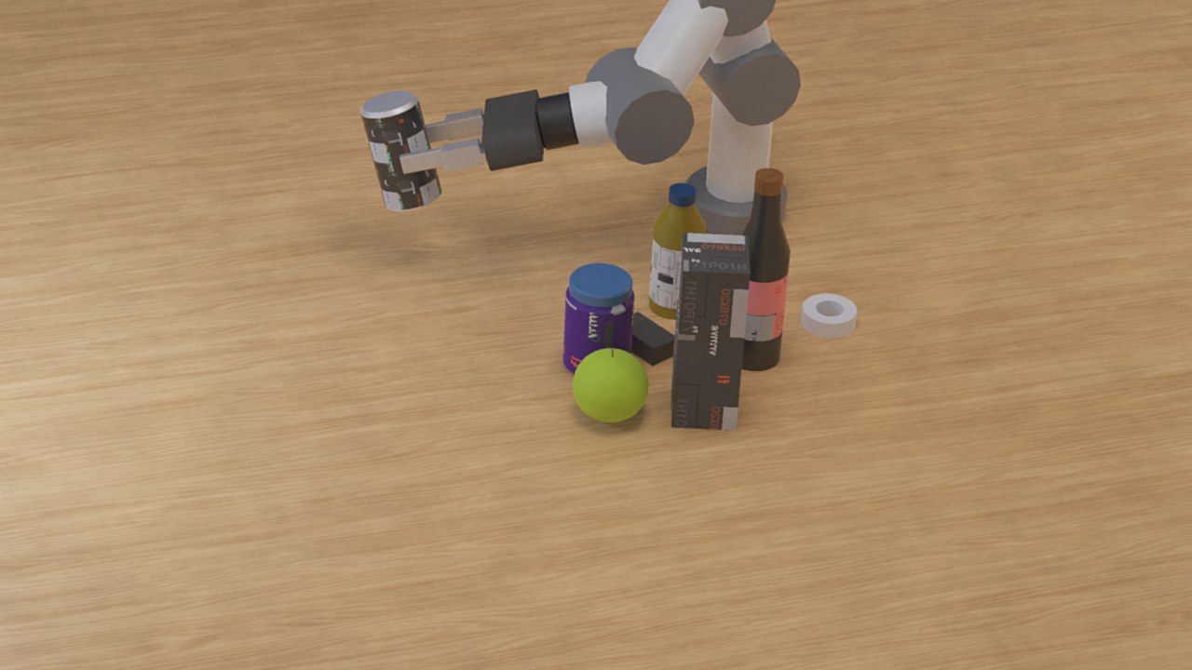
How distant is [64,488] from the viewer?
2814 mm

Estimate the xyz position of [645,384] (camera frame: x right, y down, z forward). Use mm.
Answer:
(52, 52, 2926)

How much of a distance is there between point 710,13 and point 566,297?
1.198 feet

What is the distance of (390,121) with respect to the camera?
3050 mm

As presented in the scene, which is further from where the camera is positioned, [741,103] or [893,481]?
[741,103]

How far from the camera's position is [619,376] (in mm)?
2905

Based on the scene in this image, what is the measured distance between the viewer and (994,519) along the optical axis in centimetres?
284.0

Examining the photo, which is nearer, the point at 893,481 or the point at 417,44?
the point at 893,481

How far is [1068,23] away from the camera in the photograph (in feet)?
12.31

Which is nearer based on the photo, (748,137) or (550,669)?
(550,669)

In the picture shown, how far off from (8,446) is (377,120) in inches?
21.12

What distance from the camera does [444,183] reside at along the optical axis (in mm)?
3337

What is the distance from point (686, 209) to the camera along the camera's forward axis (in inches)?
120.24

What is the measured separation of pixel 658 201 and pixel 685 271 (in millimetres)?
499

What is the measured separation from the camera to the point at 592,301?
9.680 ft

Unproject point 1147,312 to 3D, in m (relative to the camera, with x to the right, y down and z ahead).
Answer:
(0.626, -0.026, 3.173)

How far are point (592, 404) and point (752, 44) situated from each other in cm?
49.7

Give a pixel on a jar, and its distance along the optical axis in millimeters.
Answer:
[597, 312], 2955 millimeters
